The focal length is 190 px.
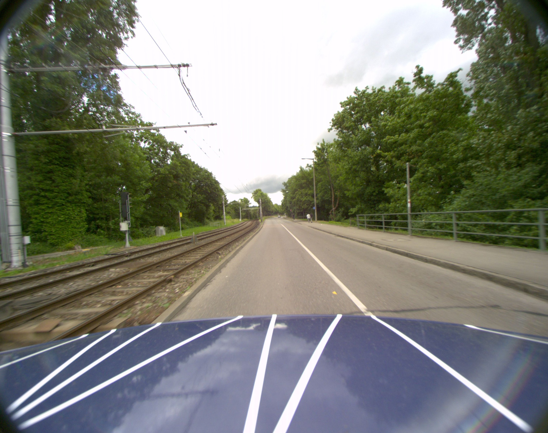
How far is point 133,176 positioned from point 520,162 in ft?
80.3

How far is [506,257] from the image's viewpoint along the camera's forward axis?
5229 millimetres

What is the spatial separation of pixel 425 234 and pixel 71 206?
20.3 meters

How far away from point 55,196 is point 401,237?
18.9m

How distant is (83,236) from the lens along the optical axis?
12.1 metres

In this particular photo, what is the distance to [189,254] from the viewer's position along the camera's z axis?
9.66 metres

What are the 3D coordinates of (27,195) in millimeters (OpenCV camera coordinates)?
(-13582, -1244, 10561)

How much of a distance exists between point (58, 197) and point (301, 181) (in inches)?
1468

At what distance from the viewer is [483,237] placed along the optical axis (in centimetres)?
818

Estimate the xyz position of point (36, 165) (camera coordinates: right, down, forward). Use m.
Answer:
(-12.60, -2.82, 10.18)

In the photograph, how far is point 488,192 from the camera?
8450mm

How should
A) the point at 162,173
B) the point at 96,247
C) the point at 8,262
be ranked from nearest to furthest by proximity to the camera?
1. the point at 8,262
2. the point at 96,247
3. the point at 162,173

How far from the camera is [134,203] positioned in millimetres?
17122

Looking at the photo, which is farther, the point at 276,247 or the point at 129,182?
the point at 129,182

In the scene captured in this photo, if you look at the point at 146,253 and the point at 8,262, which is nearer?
the point at 8,262

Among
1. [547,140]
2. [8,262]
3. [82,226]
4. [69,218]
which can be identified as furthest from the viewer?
[82,226]

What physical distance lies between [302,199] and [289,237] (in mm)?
25307

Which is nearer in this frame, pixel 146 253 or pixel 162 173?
pixel 146 253

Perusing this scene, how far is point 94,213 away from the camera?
47.5 ft

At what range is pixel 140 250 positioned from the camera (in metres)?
11.9

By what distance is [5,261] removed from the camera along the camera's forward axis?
7.57 m

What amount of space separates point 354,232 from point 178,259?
445 inches

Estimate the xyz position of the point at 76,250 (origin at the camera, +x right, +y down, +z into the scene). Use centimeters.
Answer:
(-1198, 188, 1159)
